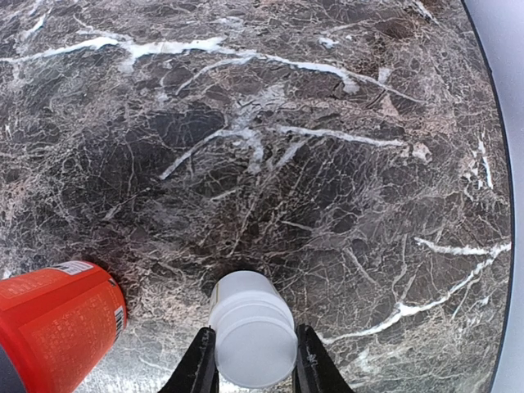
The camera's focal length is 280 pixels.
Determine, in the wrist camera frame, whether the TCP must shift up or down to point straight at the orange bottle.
up
